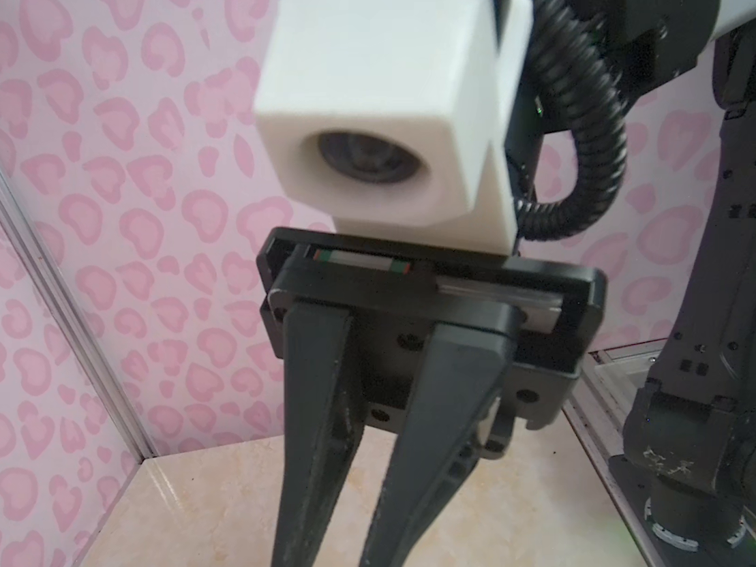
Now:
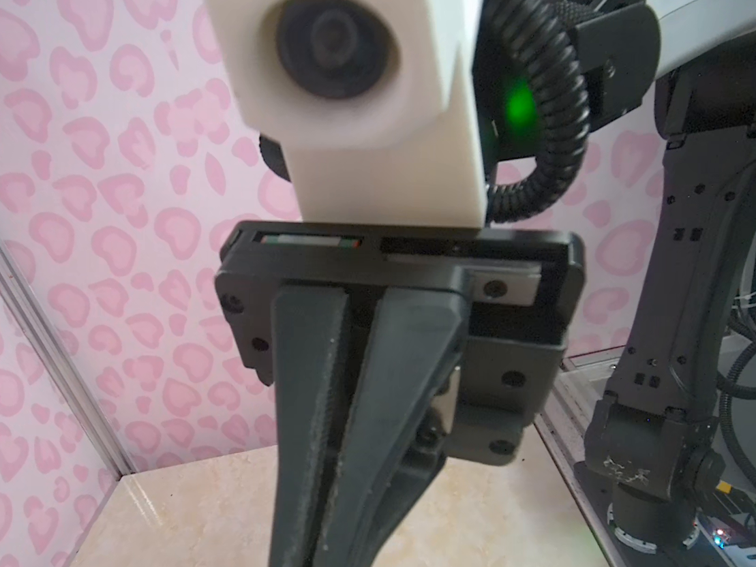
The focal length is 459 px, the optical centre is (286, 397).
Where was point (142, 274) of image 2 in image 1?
[168, 257]
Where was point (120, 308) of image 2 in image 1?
[146, 291]
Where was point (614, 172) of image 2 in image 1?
[660, 155]
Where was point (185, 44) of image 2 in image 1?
[217, 22]
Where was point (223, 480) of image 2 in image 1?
[245, 465]
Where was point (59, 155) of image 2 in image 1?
[90, 136]
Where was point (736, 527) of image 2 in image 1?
out of view
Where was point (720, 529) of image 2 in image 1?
out of view
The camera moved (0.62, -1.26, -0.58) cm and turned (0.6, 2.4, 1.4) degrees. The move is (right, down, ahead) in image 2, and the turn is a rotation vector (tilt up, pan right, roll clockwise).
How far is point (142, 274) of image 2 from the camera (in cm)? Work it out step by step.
In image 1: (168, 257)
Lens distortion: small, but non-square pixels can throw off triangulation
Estimated depth ~ 73.7 cm
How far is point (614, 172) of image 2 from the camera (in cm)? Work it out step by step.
In image 1: (660, 155)
Lens distortion: small, but non-square pixels can throw off triangulation
Estimated depth ~ 59.1 cm
